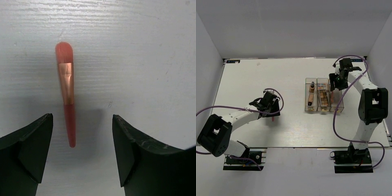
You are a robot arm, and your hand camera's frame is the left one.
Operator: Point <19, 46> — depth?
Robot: ~5.3 in
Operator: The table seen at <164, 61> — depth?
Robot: ~6.7 in
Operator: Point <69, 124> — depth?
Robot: ~6.5 in
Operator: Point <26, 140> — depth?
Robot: ~3.3 in
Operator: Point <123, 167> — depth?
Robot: ~3.9 in
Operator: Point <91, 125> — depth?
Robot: ~7.0 in
